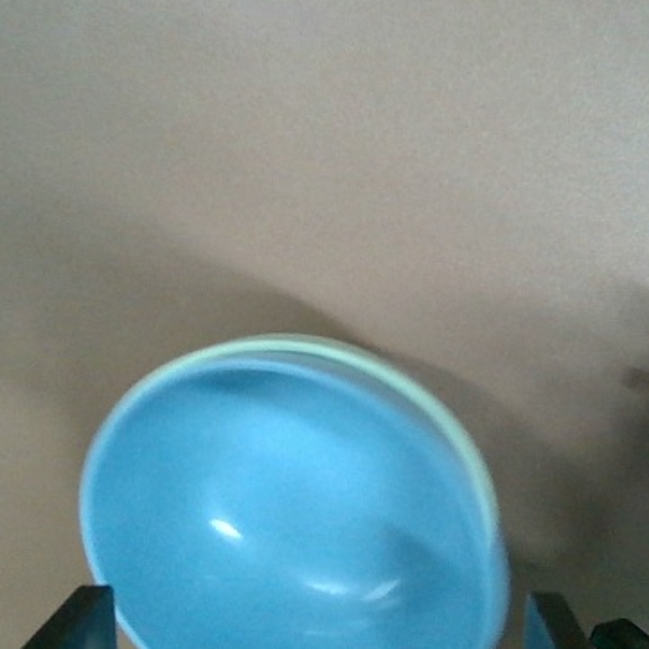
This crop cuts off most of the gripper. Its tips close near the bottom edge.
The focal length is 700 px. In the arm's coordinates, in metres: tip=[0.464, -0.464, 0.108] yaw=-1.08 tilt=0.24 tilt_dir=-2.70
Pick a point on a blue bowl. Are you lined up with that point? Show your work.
Blue bowl: pixel (290, 518)
Where the gripper would land: (340, 446)
Error right in the image ≈ -0.020 m
Error up in the image ≈ -0.030 m
Image right, in the arm's axes = (cos(yaw), sin(yaw)) = (cos(-1.08), sin(-1.08)) = (0.471, -0.882)
Image up, in the arm's axes = (-sin(yaw), cos(yaw)) = (0.882, 0.471)
Move = error right * image right + error up * image up = -0.020 * (0.471, -0.882) + (-0.030) * (0.882, 0.471) = (-0.036, 0.004) m
New position = tip + move = (0.464, -0.464) + (-0.036, 0.004) = (0.428, -0.460) m
Distance to move = sqrt((-0.036)^2 + 0.004^2) = 0.036 m
Lined up (within 0.02 m)? 0.036 >= 0.02, so no
